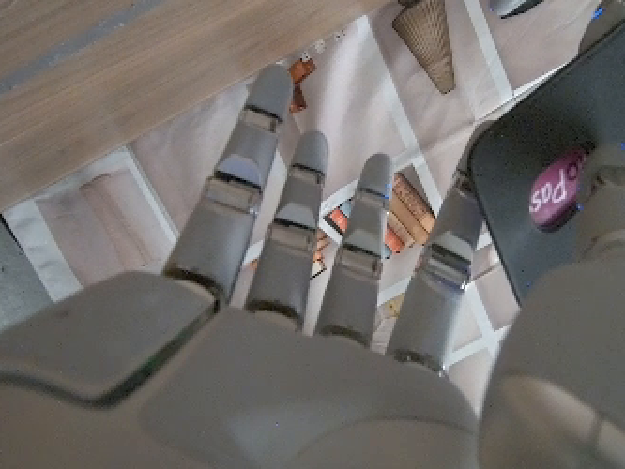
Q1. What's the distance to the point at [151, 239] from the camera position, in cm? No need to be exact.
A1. 65 cm

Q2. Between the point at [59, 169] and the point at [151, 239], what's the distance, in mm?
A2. 135 mm

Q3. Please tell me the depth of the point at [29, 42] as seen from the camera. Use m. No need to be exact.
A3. 0.32 m

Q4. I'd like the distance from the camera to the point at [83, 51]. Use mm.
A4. 363 mm

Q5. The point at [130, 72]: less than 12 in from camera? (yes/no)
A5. no

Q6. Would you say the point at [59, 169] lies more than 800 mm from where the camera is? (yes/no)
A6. no

